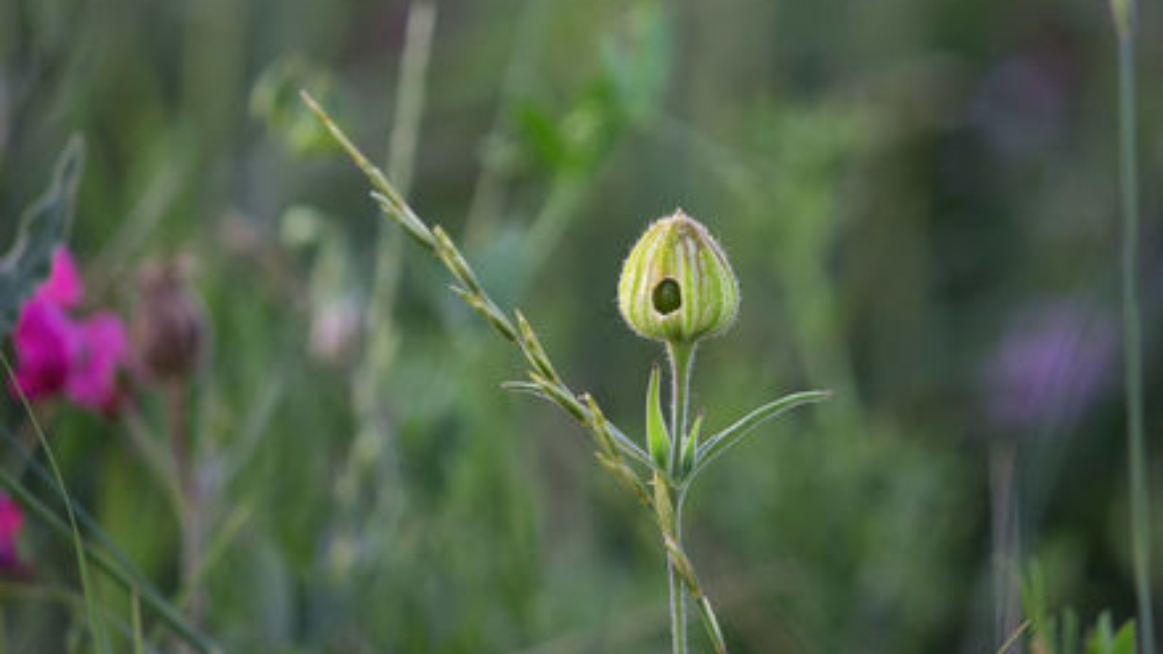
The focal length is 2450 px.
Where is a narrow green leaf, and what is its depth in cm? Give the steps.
Location: (751, 424)
Edges: (695, 459), (830, 393)
Size in pixels = √((830 − 695)² + (459 − 393)²) = 150 px
Physical size ≈ 1.8 cm
Depth = focal length × physical size / size in pixels = 2450 × 1.8 / 150 = 29.4 cm
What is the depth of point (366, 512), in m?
0.425
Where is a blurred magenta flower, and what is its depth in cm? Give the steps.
Location: (67, 342)
Edges: (56, 250), (88, 409)
Size in pixels = √((88 − 56)² + (409 − 250)²) = 162 px
Physical size ≈ 2.6 cm
Depth = focal length × physical size / size in pixels = 2450 × 2.6 / 162 = 39.3 cm
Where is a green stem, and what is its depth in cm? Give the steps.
Location: (679, 401)
Edges: (679, 536), (682, 345)
Size in pixels = √((682 − 679)² + (536 − 345)²) = 191 px
Physical size ≈ 2.4 cm
Depth = focal length × physical size / size in pixels = 2450 × 2.4 / 191 = 30.8 cm
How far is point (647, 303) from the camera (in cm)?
29.5
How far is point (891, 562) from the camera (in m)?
0.505
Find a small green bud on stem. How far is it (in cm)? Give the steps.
Location: (676, 284)
Edges: (666, 218), (690, 342)
Size in pixels = √((690 − 666)² + (342 − 218)²) = 126 px
Physical size ≈ 1.5 cm
Depth = focal length × physical size / size in pixels = 2450 × 1.5 / 126 = 29.2 cm
